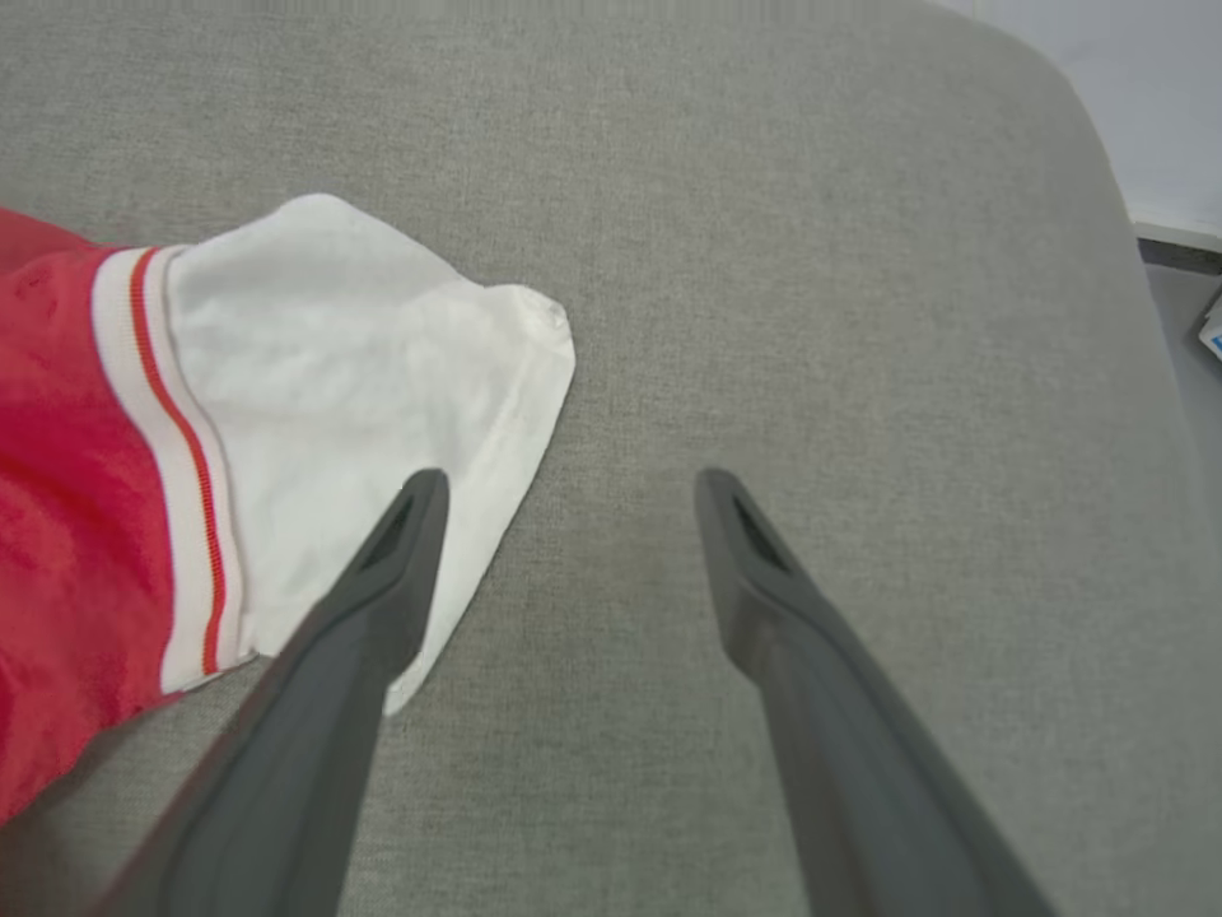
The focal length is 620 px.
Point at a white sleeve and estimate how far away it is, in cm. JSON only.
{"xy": [376, 371], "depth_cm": 17.8}
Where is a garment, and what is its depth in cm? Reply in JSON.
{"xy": [92, 437], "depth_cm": 15.6}
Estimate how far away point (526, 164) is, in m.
0.23
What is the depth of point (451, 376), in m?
0.19
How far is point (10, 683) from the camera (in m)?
0.15
